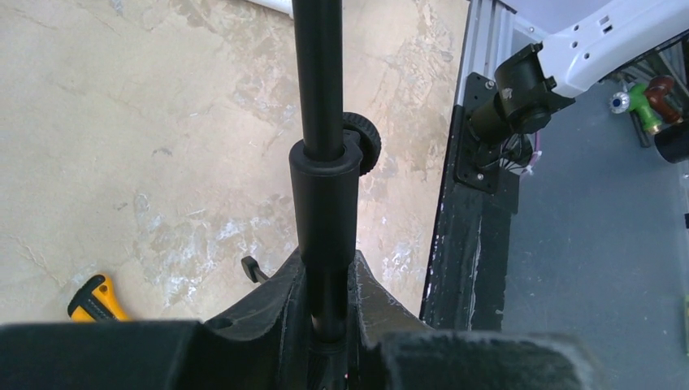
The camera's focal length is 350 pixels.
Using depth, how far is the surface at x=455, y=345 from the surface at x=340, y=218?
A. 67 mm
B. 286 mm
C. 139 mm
A
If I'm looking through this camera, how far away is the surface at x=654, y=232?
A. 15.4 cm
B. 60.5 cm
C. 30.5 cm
B
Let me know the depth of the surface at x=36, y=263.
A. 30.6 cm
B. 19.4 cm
A
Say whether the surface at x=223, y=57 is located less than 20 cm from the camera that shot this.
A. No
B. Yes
A
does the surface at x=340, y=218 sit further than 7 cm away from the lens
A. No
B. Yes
B
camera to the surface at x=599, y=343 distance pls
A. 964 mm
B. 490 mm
B
